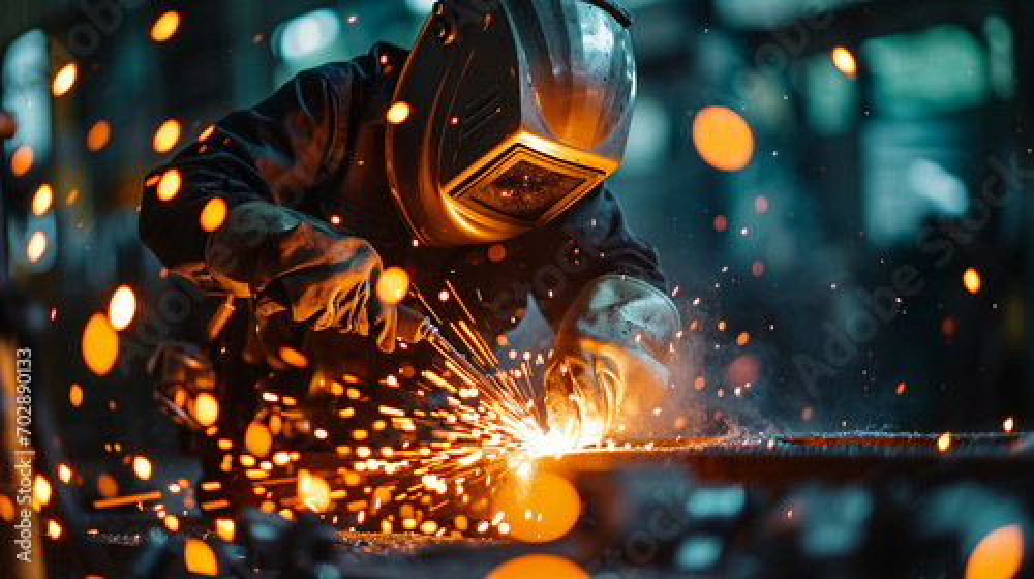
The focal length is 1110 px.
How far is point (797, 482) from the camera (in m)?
0.980
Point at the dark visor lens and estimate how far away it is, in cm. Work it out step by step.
Position in the image: (526, 191)
Edges: (470, 197), (584, 180)
Apparent size = sqrt((584 - 470)^2 + (197 - 180)^2) = 115 px
Physical size: about 14.5 cm
Distance = focal length * physical size / apparent size = 1110 * 14.5 / 115 = 140.0 cm
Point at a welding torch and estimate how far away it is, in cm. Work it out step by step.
Position in the image: (435, 338)
Edges: (398, 313), (493, 383)
Apparent size = sqrt((493 - 398)^2 + (383 - 313)^2) = 118 px
Physical size: about 14.5 cm
Distance = focal length * physical size / apparent size = 1110 * 14.5 / 118 = 136.4 cm
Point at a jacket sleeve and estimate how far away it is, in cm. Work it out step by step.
Position in the image: (247, 166)
Edges: (147, 245), (352, 83)
Apparent size = sqrt((352 - 147)^2 + (245 - 83)^2) = 261 px
Physical size: about 33.4 cm
Distance = focal length * physical size / apparent size = 1110 * 33.4 / 261 = 142.0 cm
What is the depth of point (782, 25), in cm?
202.3
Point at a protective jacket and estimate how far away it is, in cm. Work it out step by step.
Position in the image: (356, 201)
Edges: (187, 147), (662, 280)
Apparent size = sqrt((662 - 187)^2 + (280 - 147)^2) = 493 px
Physical size: about 69.7 cm
Distance = focal length * physical size / apparent size = 1110 * 69.7 / 493 = 156.9 cm
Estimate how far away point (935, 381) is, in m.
2.062
